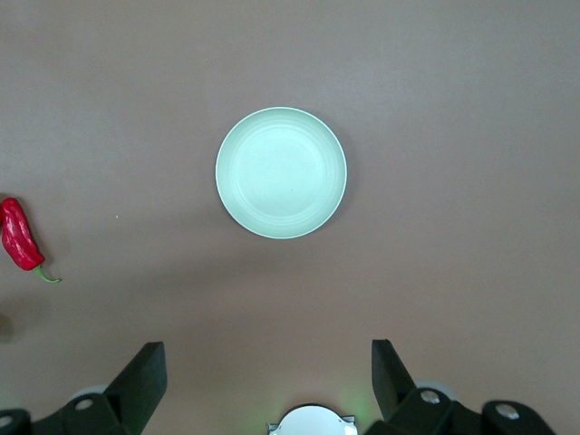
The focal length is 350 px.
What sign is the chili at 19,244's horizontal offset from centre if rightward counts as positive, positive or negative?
negative

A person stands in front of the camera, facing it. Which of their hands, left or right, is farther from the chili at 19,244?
left

